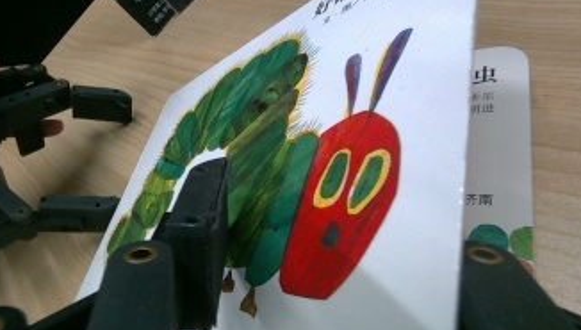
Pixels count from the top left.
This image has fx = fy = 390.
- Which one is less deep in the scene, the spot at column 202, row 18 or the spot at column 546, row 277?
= spot at column 546, row 277
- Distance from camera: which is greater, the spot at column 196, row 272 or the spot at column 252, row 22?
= spot at column 252, row 22
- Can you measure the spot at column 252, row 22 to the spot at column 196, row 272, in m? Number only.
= 0.214
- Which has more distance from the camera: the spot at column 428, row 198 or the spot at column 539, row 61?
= spot at column 539, row 61
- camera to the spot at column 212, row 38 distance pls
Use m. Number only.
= 0.272
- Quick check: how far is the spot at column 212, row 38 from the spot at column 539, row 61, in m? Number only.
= 0.198
